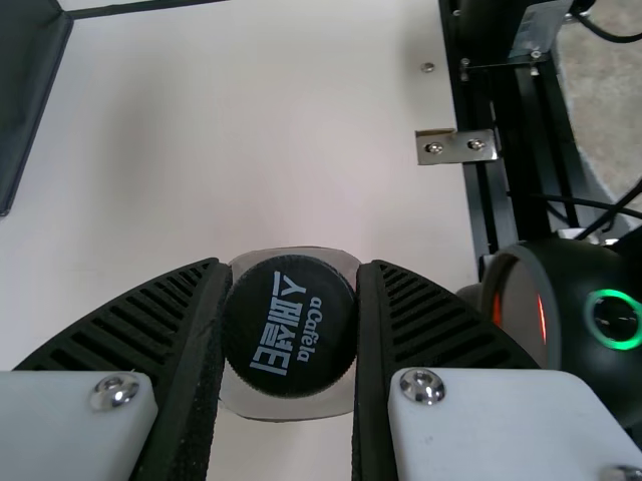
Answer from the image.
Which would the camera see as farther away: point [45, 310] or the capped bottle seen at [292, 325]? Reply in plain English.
Of the pair point [45, 310] and the capped bottle seen at [292, 325], the one farther out is point [45, 310].
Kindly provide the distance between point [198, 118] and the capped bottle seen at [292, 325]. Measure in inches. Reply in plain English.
The distance from point [198, 118] to the capped bottle seen at [292, 325] is 14 inches.
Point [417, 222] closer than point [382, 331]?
no
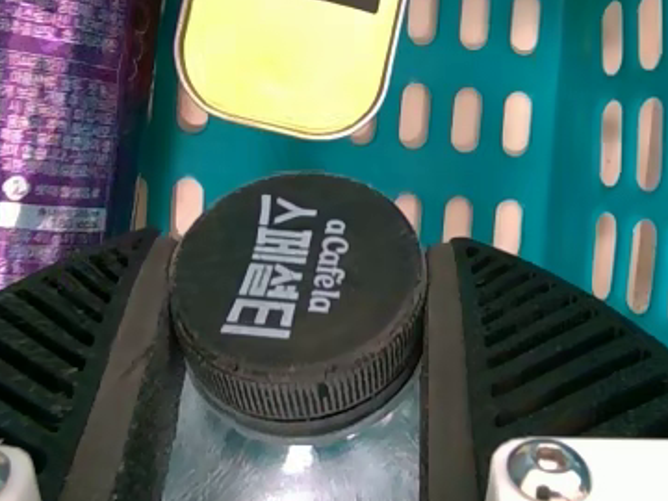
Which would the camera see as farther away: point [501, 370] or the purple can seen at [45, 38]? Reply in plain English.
Of the pair point [501, 370] and the purple can seen at [45, 38], the one farther out is the purple can seen at [45, 38].
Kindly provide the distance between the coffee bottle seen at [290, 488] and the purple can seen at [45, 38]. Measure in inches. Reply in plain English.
The distance from the coffee bottle seen at [290, 488] to the purple can seen at [45, 38] is 5 inches.
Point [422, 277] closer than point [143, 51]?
yes
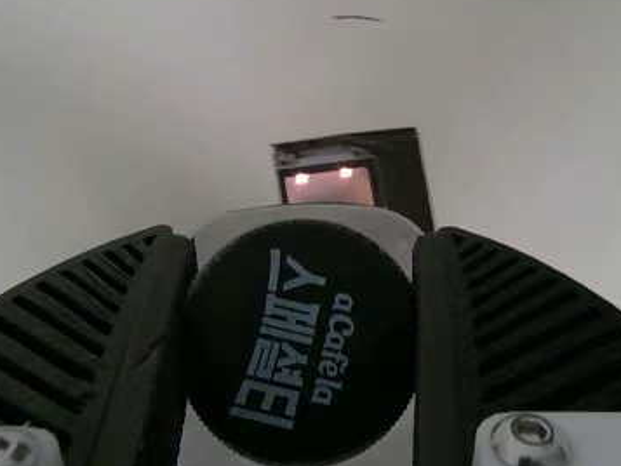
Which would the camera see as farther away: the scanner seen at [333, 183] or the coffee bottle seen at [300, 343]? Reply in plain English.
Of the pair the scanner seen at [333, 183] and the coffee bottle seen at [300, 343], the one farther out is the scanner.
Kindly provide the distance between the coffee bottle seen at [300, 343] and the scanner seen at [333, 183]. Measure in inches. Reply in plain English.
The distance from the coffee bottle seen at [300, 343] to the scanner seen at [333, 183] is 8 inches.
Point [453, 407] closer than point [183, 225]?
yes
